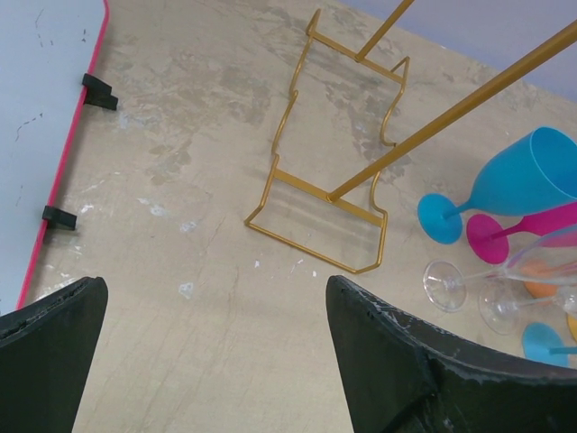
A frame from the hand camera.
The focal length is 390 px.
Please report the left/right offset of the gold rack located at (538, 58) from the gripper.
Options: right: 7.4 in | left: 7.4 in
right: 7.4 in

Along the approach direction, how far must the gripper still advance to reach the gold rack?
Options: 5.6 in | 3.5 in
5.6 in

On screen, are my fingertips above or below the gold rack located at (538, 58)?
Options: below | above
below

